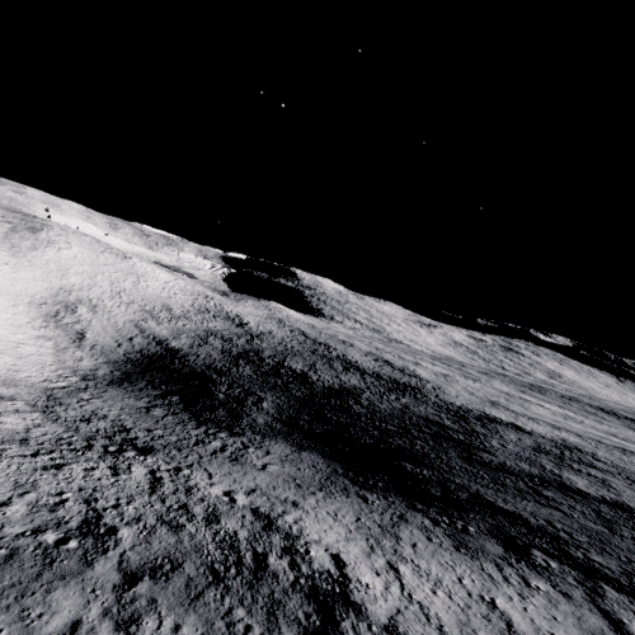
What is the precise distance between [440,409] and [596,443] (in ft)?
86.3

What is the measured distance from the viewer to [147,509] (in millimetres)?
18306

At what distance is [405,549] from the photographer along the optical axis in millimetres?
21171

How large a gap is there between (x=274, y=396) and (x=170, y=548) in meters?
41.8

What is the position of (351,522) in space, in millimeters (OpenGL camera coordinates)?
(1886, -12175, -23319)

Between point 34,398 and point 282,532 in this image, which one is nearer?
point 282,532

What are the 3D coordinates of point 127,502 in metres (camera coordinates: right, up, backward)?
(-9.32, -9.12, -18.54)

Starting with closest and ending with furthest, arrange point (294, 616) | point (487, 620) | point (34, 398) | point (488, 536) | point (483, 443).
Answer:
point (294, 616), point (487, 620), point (488, 536), point (34, 398), point (483, 443)

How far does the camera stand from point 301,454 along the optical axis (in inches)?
1492

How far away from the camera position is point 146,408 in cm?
4264

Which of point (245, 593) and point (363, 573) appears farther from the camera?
point (363, 573)

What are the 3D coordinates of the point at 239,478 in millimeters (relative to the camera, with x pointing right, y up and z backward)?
(-5525, -11343, -27212)

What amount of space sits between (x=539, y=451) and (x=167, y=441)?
149ft

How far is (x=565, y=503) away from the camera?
34.8m

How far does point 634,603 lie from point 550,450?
37301 mm

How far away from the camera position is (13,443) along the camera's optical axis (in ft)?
73.2

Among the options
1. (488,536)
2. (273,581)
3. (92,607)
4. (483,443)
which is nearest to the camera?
(92,607)

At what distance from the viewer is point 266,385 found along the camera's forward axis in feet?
203

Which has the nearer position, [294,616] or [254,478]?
[294,616]

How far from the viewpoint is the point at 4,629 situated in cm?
904

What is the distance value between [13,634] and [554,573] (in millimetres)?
24698

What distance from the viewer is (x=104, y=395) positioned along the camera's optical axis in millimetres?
44006

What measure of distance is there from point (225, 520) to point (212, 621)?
8.03 meters
